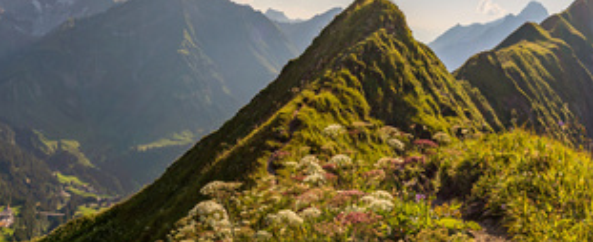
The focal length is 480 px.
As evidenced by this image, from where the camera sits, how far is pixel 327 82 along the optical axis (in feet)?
176

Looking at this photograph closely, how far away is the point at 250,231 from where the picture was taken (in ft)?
40.2

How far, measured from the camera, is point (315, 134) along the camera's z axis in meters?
37.5

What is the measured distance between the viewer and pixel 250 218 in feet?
46.0

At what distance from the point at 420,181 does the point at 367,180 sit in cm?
163

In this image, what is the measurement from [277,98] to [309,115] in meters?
20.9

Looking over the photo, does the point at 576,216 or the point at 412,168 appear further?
the point at 412,168

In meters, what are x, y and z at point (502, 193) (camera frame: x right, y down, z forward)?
(5.25, 1.83, 12.22)

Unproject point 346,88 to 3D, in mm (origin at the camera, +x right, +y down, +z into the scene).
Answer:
(5621, -3579, 53081)

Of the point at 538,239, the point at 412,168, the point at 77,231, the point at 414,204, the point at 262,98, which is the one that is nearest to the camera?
the point at 538,239

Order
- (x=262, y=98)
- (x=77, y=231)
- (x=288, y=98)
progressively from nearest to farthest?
(x=77, y=231)
(x=288, y=98)
(x=262, y=98)

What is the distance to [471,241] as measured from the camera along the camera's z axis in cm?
1070

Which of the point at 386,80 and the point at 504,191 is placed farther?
the point at 386,80

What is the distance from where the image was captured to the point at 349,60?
200 feet

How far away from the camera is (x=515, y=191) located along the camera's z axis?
1185 cm

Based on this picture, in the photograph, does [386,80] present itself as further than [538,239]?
Yes

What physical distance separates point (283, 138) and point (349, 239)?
25.0 metres

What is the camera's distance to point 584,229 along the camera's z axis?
9.02 m

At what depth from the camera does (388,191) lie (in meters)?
12.8

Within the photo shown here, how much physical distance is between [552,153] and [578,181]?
219cm

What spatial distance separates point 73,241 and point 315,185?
36.1m

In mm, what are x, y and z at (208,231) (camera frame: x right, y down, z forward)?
(-2286, 2918, 13491)

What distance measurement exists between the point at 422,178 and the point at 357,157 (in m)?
3.49
